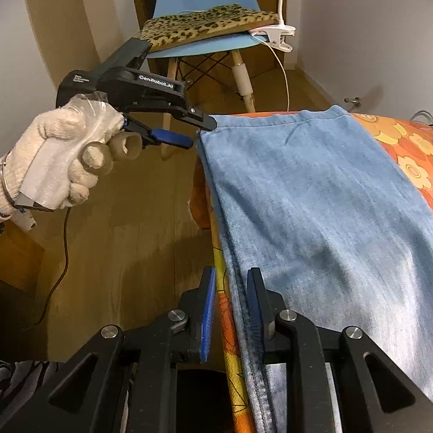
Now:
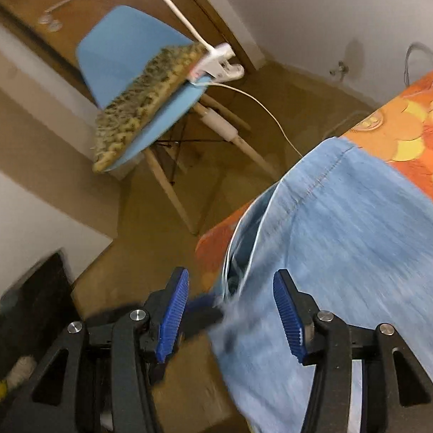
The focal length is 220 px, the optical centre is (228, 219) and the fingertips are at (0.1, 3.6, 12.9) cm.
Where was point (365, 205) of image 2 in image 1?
[349, 140]
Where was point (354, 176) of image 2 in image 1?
[346, 126]
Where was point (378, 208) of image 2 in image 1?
[358, 146]
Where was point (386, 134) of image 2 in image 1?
[374, 126]
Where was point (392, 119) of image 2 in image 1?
[382, 123]
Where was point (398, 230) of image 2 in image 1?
[369, 159]
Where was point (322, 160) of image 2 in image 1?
[327, 113]
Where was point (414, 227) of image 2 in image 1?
[380, 164]
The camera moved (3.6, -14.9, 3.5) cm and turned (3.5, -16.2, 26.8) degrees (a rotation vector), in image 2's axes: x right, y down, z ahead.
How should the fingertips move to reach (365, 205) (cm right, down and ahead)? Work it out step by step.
In image 1: (349, 140)
Lens distortion: too large to triangulate
Depth by eye ≈ 16.1 cm
Right of the camera ≈ 11.7 cm
Down from the camera ≈ -1.2 cm
Offset = (right, down, depth) − fingertips = (11.7, -1.2, 16.1) − (0.1, 3.6, 12.9) = (11.6, -4.8, 3.2) cm
Would the fingertips close on that exact spot? no
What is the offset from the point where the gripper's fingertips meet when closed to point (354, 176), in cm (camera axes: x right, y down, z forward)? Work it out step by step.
In image 1: (346, 126)
Lens distortion: too large to triangulate
Depth by eye ≈ 18.1 cm
Right of the camera ≈ 11.9 cm
Down from the camera ≈ -4.1 cm
Offset = (right, down, depth) − fingertips = (11.9, -4.1, 18.1) − (0.1, 3.6, 12.9) = (11.8, -7.7, 5.2) cm
Would the fingertips close on that exact spot? no
